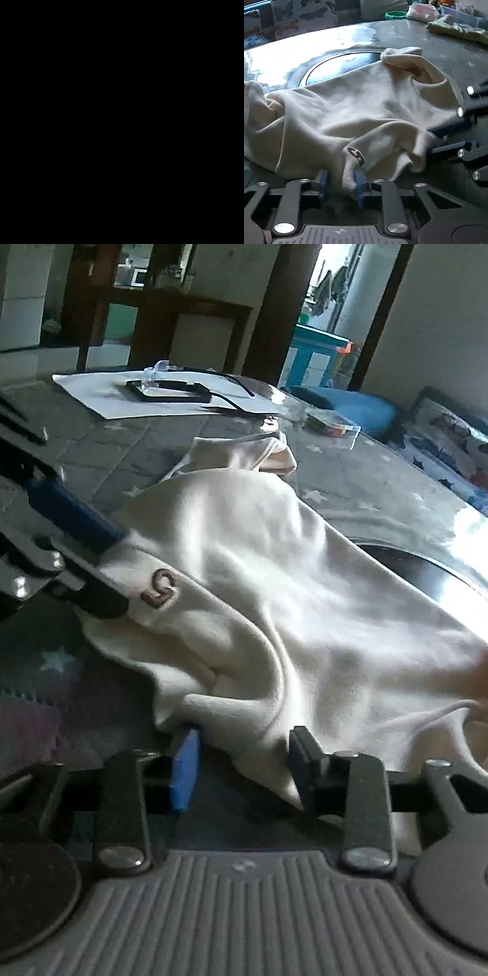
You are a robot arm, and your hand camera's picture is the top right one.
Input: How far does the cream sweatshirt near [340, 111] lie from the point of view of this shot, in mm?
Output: 230 millimetres from the camera.
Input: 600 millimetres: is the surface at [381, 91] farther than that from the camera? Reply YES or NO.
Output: NO
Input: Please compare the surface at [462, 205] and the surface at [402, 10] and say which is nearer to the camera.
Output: The nearer one is the surface at [462, 205].
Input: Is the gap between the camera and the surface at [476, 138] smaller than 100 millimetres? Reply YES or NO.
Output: NO
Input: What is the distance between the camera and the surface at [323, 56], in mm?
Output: Its depth is about 399 millimetres.
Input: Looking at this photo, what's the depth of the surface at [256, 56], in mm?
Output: It's 423 millimetres away.
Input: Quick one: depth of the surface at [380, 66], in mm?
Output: Looks like 308 millimetres.
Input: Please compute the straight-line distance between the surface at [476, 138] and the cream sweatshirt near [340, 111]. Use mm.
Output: It comes to 182 millimetres.
